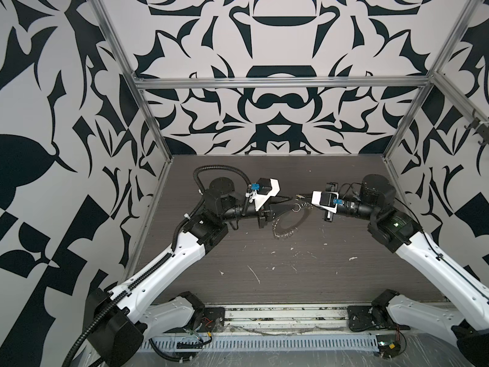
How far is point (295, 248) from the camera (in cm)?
91.3
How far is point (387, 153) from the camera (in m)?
1.245
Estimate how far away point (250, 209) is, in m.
0.581
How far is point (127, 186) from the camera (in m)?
0.927
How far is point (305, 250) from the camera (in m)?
0.909
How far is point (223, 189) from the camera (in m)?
0.521
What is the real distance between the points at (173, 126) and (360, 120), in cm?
90.6
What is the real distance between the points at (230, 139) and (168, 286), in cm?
83.5
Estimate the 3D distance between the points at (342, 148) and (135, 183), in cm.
102.2
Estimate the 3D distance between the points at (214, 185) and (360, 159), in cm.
95.4
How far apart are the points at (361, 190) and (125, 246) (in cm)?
89.4
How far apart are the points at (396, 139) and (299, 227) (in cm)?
77.2
